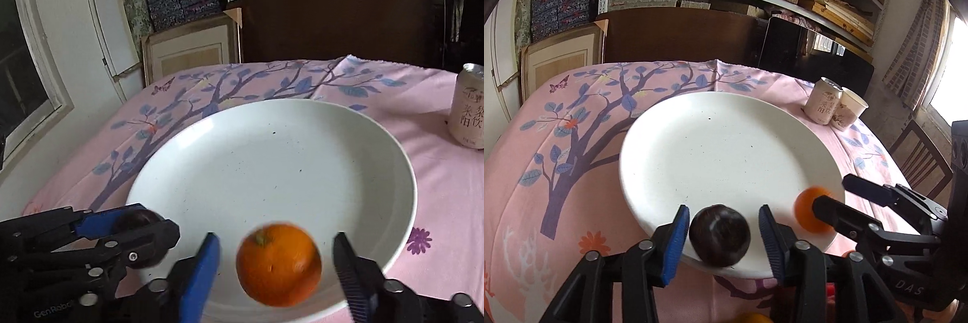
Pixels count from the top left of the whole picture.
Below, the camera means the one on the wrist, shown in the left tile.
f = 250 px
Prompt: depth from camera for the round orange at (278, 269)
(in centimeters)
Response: 10 centimeters.

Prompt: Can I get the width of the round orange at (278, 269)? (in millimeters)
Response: I'd estimate 40 millimeters.

